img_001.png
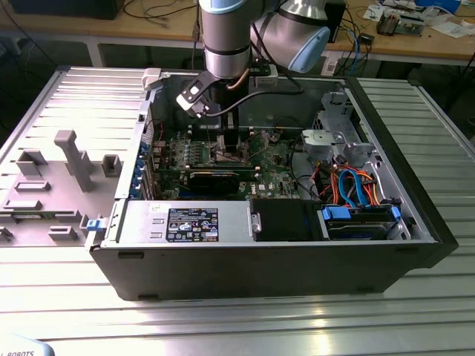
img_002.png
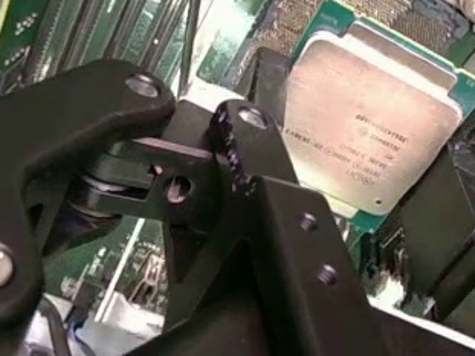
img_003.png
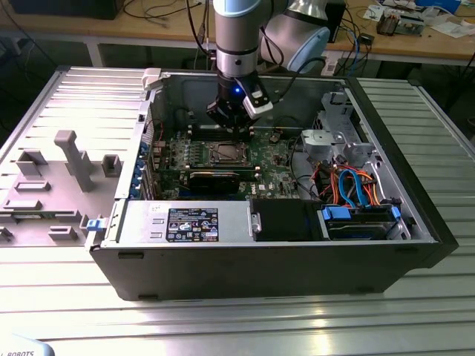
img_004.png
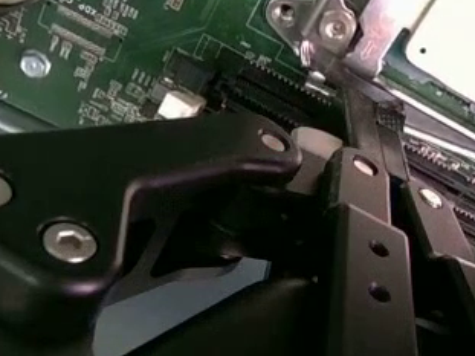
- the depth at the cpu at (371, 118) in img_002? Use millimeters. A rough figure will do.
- I'd estimate 141 mm.
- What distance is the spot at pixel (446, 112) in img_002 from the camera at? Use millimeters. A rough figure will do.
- Approximately 138 mm.
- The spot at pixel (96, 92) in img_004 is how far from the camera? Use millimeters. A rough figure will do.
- Roughly 172 mm.
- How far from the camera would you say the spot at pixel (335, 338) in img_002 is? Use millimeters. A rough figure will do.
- 69 mm.
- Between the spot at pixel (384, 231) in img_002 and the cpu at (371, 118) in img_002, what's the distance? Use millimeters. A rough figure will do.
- approx 73 mm
